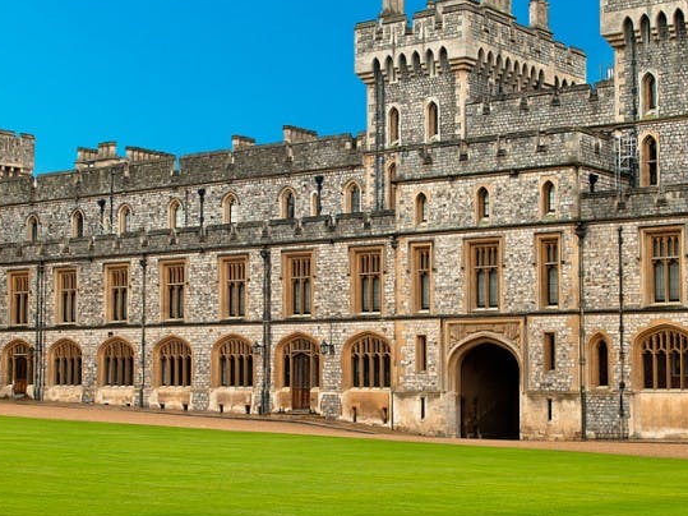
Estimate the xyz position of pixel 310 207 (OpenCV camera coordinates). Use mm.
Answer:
(-1239, -1891, 55963)

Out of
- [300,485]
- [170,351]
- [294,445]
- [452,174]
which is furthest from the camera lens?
[170,351]

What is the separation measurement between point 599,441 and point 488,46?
17650 mm

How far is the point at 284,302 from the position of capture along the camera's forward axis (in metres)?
50.6

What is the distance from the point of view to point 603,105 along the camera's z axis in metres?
47.6

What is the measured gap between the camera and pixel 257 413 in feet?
166

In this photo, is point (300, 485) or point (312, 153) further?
point (312, 153)

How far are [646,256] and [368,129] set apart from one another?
15.7 m

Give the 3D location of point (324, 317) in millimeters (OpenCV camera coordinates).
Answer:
(-626, 1922, 49106)

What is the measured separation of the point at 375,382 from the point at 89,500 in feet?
95.5

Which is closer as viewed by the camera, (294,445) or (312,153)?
(294,445)

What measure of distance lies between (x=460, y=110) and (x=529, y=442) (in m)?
15.5

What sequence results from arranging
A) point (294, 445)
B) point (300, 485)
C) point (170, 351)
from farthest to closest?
point (170, 351)
point (294, 445)
point (300, 485)

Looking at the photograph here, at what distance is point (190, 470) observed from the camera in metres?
24.0

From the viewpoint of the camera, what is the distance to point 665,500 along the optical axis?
20.9 meters

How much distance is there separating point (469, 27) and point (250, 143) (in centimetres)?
1134

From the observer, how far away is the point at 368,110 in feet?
179

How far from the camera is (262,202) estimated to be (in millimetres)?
57593

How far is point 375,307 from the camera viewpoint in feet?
158

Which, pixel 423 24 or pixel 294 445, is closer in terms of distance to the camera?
pixel 294 445

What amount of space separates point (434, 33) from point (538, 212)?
37.7 feet

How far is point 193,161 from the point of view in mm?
59990

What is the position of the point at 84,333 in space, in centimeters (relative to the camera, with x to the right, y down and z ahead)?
(-978, 285, 5679)
